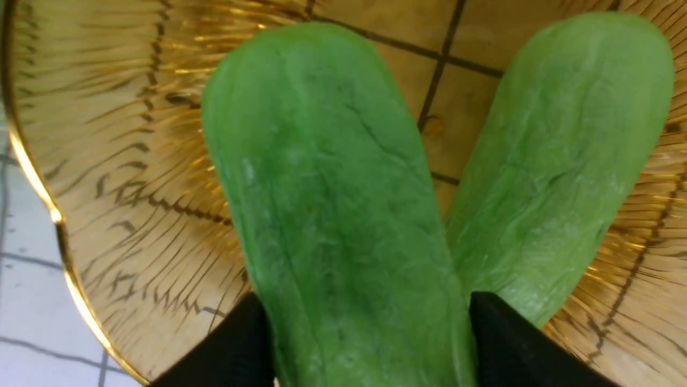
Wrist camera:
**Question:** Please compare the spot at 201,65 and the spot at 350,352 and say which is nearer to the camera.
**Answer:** The spot at 350,352.

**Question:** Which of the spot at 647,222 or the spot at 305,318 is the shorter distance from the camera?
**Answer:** The spot at 305,318.

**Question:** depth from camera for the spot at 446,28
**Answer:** 16.6 cm.

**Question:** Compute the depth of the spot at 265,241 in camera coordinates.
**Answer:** 9.7 cm.

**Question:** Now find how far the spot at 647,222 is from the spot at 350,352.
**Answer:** 14.1 cm.

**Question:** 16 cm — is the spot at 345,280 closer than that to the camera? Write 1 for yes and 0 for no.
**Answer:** 1

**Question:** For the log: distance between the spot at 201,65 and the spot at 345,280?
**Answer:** 11.1 cm.

